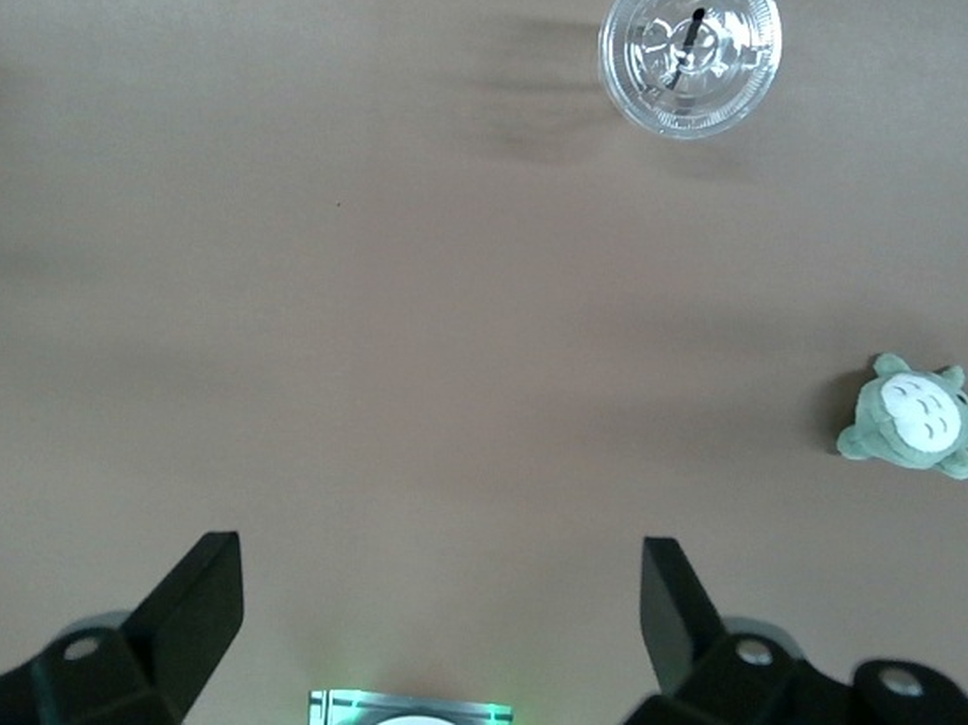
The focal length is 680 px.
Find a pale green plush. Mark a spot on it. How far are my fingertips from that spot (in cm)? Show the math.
Where the fingertips would meet: at (448, 553), depth ≈ 16.4 cm
Pale green plush: at (917, 421), depth ≈ 51.3 cm
Ahead = object depth - fingertip depth = 51.3 - 16.4 = 34.9 cm
Right of the fingertips ≈ 33.3 cm
Down from the fingertips ≈ 2.9 cm
Distance = √(ahead² + right² + down²) = √(34.9² + 33.3² + 2.9²) = 48.3 cm
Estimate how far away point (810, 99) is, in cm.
51.4
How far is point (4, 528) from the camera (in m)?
0.60
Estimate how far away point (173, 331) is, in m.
0.56
